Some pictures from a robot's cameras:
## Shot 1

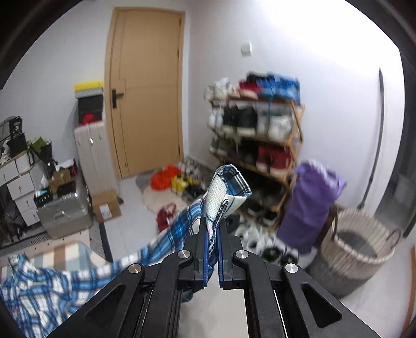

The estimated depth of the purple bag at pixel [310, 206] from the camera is 69 centimeters.
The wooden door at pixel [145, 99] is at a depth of 135 centimeters.
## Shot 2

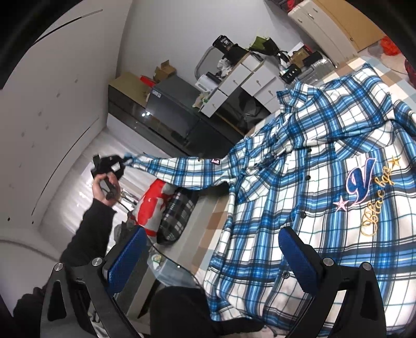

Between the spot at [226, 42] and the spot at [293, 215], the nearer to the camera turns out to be the spot at [293, 215].
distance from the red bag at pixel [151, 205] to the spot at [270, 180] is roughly 36 centimeters
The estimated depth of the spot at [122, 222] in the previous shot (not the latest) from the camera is 104 centimeters.
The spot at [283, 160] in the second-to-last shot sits 78 centimeters from the camera.
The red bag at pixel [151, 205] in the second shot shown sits 47 centimeters from the camera.
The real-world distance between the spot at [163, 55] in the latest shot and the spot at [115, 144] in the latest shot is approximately 169 centimeters.
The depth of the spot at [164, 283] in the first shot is 5 centimeters.
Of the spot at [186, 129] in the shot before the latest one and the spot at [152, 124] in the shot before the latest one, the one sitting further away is the spot at [186, 129] in the shot before the latest one.
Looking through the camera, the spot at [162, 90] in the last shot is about 158 centimeters away.
